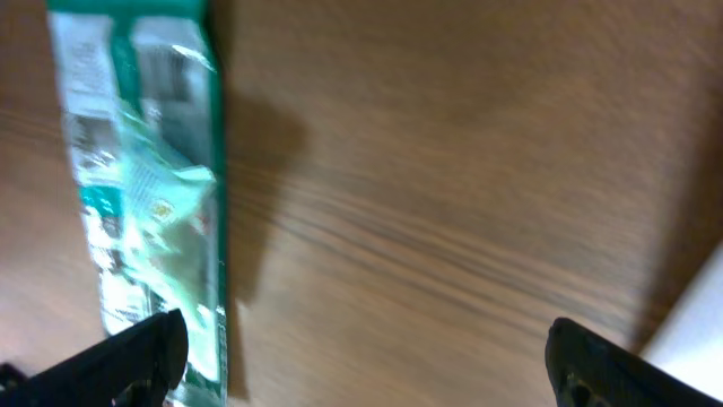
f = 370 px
Projected onto the approach axis, the distance from the fingertips to the package comes to 16 centimetres.
Aiming the tool tip at the package without moving forward requires 14 centimetres left and 4 centimetres up.
